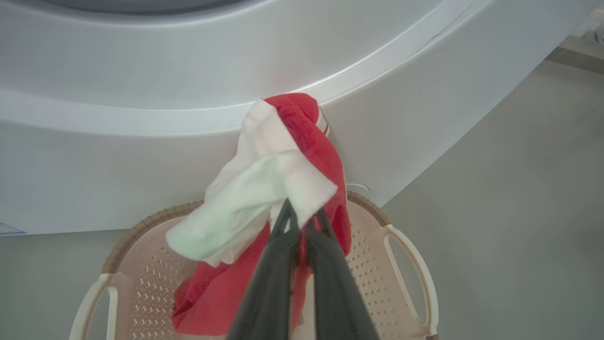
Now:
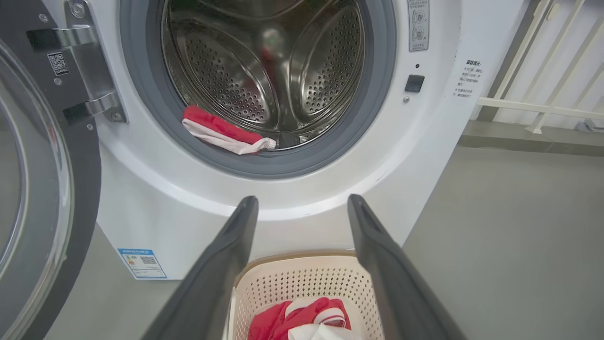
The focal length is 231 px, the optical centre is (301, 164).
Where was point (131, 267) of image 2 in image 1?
out of view
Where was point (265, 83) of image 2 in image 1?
out of view
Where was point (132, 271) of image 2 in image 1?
out of view
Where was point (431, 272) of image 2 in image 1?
[414, 205]
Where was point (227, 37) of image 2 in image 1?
out of view
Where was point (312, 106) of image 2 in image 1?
out of view
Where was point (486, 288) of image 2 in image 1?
[471, 223]
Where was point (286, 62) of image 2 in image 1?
out of view
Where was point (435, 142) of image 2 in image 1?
out of view
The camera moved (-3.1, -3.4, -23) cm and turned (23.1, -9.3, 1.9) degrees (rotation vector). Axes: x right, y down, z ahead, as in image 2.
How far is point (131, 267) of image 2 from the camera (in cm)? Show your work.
Match in image 1: out of view, so can't triangulate
Depth ≈ 47.3 cm
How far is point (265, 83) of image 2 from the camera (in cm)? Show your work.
Match in image 1: out of view, so can't triangulate
Depth ≈ 60.4 cm
